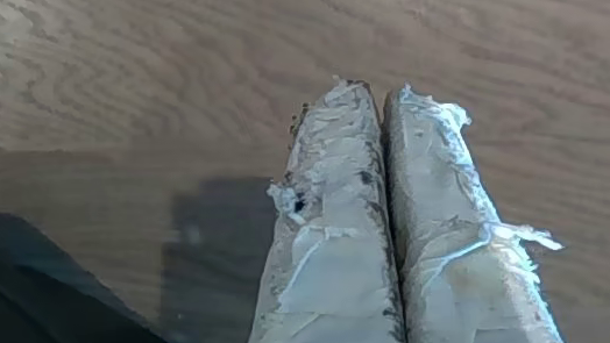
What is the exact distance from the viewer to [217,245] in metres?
0.60

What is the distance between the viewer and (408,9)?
54.5cm

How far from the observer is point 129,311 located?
0.61 meters

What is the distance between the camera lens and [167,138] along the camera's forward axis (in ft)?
1.89

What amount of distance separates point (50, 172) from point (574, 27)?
41.0 cm

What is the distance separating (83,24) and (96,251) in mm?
178

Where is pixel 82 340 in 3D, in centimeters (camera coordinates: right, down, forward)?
(-12.4, 9.4, 42.3)

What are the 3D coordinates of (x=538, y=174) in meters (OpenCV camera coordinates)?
(0.178, 0.003, 0.570)

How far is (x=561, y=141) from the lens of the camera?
0.56 m

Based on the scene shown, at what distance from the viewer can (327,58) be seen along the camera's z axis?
1.826 feet

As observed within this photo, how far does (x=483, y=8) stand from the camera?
21.36 inches

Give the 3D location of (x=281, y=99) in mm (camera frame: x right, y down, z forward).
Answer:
(-18, -54, 565)

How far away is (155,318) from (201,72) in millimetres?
203

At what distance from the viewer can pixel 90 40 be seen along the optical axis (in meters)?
0.56

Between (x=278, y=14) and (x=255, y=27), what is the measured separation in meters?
0.02

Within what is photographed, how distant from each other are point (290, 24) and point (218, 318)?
0.24 meters

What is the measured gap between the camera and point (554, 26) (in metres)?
0.54
